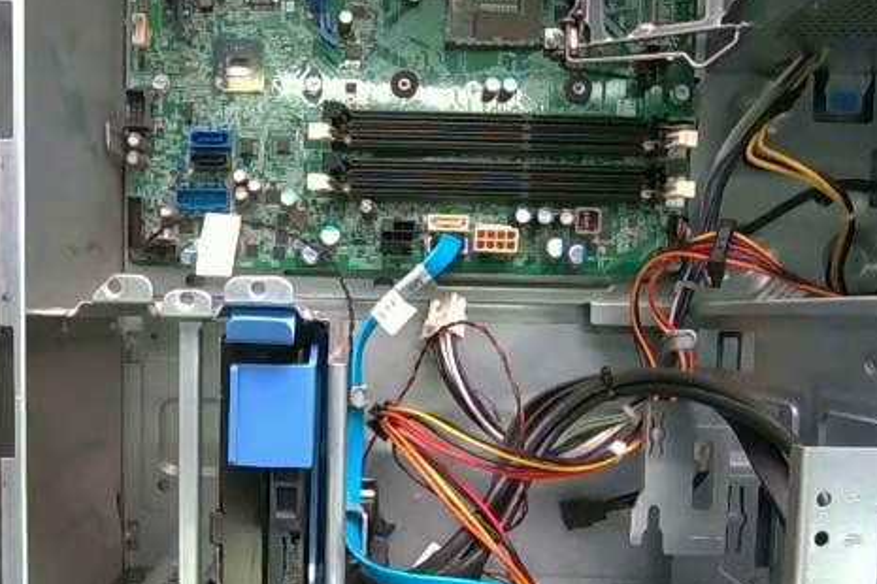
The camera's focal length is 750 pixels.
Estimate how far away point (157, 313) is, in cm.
19.1
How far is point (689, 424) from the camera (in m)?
0.286
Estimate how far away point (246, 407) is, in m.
0.189
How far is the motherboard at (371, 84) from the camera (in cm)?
32.3
